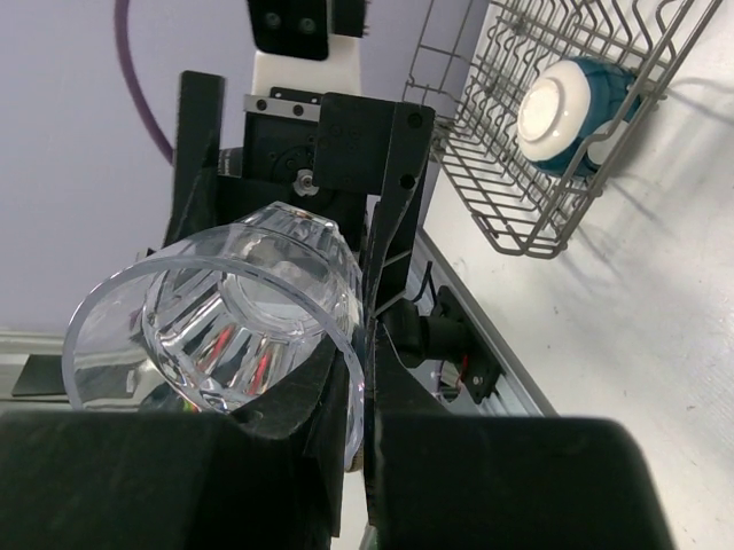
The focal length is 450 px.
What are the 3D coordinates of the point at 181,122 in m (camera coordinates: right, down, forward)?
(-0.093, -0.072, 0.215)

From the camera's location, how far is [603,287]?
418mm

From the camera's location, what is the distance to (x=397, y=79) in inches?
28.66

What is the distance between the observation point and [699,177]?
339 millimetres

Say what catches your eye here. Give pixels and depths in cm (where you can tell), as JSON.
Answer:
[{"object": "cream-inside bowl", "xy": [568, 103], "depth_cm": 38.6}, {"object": "wire rack", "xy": [493, 195]}]

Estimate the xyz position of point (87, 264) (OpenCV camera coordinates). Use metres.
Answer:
(-0.504, -0.015, 0.782)

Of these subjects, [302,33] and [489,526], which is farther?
[302,33]

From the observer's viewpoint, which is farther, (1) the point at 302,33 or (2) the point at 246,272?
(1) the point at 302,33

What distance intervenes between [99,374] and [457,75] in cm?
72.6

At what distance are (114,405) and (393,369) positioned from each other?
0.290 ft

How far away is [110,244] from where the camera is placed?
2.538 feet

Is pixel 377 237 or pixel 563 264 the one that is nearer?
pixel 377 237

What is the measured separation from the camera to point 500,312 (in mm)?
577

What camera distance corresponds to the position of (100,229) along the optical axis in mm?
758

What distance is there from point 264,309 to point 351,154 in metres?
0.10

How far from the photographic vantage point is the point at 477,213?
47.7 cm

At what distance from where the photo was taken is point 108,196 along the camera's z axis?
0.73m

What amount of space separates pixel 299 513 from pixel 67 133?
2.632 feet
